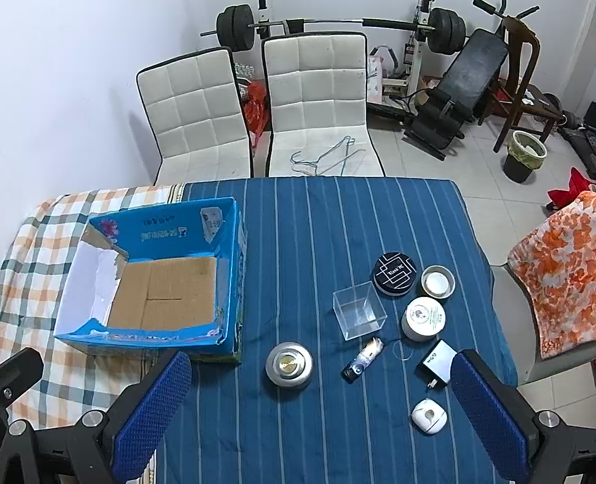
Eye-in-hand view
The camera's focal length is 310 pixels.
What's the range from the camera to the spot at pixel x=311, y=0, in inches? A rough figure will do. ~61 in
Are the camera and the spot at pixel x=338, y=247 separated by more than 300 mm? Yep
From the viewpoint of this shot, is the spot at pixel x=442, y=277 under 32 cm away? Nope
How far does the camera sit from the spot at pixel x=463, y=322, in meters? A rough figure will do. ~0.46 m
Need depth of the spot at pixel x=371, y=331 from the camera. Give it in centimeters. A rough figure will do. ~47 cm
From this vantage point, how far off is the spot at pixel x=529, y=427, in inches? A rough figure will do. ~2 in
